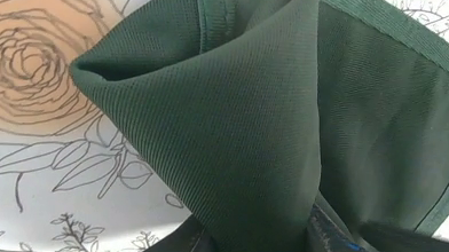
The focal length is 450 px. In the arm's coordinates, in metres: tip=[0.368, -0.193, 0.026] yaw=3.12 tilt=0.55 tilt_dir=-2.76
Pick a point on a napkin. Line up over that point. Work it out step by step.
Napkin: at (286, 72)
Where the gripper would land: (262, 208)
Error right in the picture ≈ 0.000 m
Error up in the picture ≈ 0.057 m
Picture right, in the arm's axes = (cos(yaw), sin(yaw)) = (cos(3.12), sin(3.12)) = (-1.000, 0.022)
Picture up, in the arm's axes = (-sin(yaw), cos(yaw)) = (-0.022, -1.000)
Move = error right × picture right + error up × picture up = 0.000 × (-1.000, 0.022) + 0.057 × (-0.022, -1.000) = (-0.001, -0.057) m
New position = tip + move = (0.368, -0.193) + (-0.001, -0.057) = (0.367, -0.250) m
Distance to move = √((-0.001)² + (-0.057)²) = 0.057 m
Lined up to begin with (within 0.02 m)? 0.057 ≥ 0.02, so no
